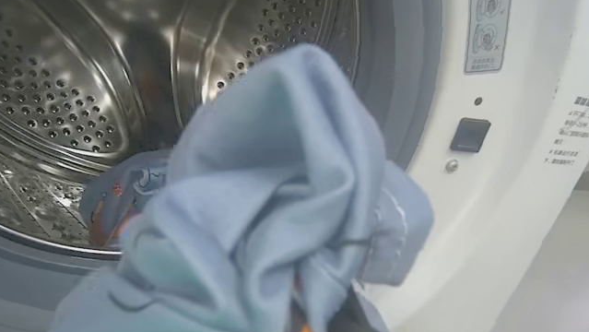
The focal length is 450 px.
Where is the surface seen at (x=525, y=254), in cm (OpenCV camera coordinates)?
(17.1, 6.6, 33.2)

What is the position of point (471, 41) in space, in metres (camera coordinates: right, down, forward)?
(0.095, -0.067, 0.243)

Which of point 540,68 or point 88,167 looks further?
point 88,167

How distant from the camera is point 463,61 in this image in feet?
0.815

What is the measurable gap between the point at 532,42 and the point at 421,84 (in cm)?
6.7

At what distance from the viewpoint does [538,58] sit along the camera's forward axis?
9.89 inches

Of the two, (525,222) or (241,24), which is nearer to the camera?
(525,222)

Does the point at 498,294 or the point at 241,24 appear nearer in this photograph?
the point at 498,294

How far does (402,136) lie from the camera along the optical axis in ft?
0.863

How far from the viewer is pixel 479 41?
245 millimetres

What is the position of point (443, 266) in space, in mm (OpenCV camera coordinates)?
(105, 71, 319)

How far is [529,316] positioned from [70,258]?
0.790 metres

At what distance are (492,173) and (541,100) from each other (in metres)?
0.055

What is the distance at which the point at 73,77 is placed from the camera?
524 mm

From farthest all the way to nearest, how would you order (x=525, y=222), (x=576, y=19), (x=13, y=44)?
1. (x=13, y=44)
2. (x=525, y=222)
3. (x=576, y=19)

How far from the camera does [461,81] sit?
25.6cm

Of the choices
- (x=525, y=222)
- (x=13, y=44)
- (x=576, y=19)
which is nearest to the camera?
(x=576, y=19)

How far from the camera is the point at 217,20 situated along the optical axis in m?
0.522

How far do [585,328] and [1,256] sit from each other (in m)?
0.924

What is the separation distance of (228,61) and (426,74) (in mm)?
353

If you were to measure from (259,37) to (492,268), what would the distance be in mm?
371

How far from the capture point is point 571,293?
2.923 feet

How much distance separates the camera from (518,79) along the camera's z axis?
26.1 centimetres
